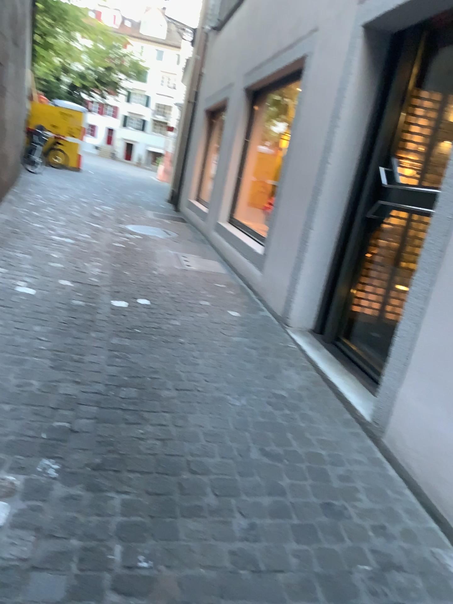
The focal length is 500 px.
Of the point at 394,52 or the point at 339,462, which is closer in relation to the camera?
the point at 339,462

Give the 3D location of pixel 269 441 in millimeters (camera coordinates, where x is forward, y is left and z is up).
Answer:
(2215, -192, -645)

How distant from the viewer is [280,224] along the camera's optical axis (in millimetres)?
4316

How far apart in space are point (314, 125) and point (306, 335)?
5.28ft

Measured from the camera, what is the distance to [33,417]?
81.1 inches

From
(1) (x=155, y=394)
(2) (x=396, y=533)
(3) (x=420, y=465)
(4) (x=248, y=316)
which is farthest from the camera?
(4) (x=248, y=316)

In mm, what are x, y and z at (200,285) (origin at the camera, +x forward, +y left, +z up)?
(4672, 234, 92)

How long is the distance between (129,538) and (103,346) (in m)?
1.48

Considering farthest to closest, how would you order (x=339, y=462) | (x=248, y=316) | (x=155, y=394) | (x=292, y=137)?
(x=292, y=137) → (x=248, y=316) → (x=155, y=394) → (x=339, y=462)

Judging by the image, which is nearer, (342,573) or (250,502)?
(342,573)

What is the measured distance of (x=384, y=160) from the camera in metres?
3.25

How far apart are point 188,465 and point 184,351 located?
1137mm

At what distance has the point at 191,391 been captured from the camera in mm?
2539

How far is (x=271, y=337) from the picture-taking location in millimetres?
3562

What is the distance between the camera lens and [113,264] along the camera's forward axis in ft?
16.0

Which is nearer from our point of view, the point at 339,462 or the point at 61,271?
the point at 339,462

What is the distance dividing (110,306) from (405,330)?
2140 mm

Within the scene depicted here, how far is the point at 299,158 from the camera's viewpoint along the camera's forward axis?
13.5 feet

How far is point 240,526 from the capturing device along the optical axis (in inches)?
65.9

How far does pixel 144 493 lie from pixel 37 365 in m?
1.04

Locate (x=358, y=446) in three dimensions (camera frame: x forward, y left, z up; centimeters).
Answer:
(231, -61, -69)

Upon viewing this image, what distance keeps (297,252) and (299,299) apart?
36 cm

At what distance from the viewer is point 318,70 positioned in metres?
3.92
